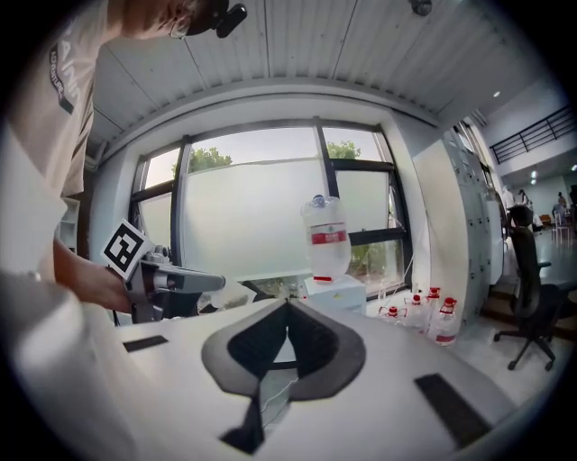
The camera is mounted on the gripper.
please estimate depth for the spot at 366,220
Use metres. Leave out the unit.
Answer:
1.437
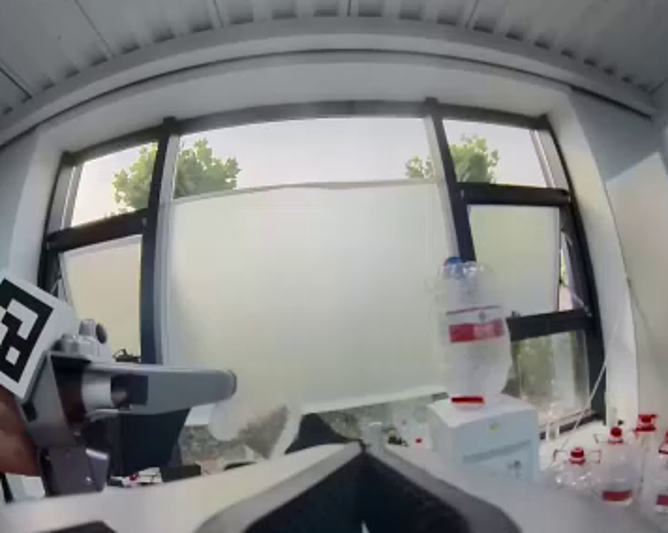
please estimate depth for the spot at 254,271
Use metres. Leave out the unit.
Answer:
1.481
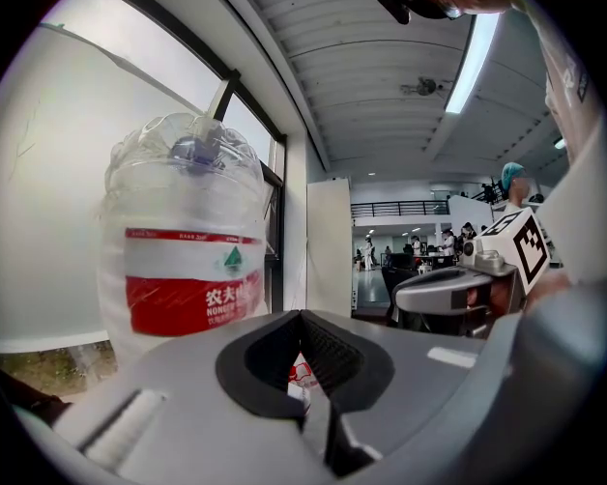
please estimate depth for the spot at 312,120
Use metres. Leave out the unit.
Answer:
1.408
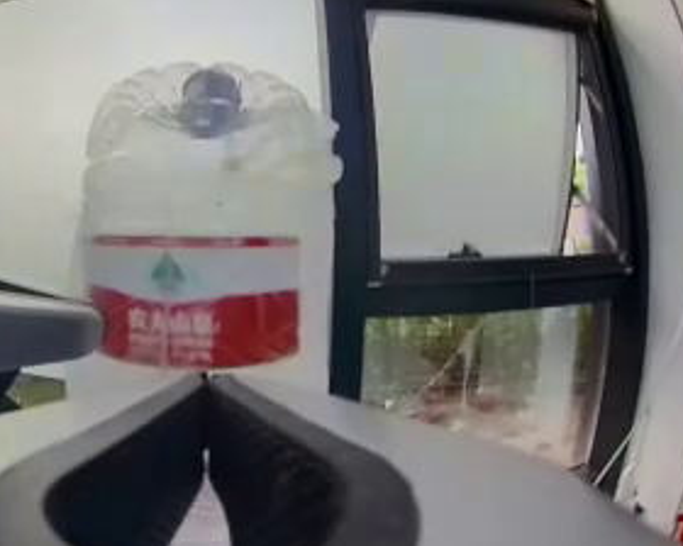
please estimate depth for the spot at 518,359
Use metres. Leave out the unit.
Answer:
1.254
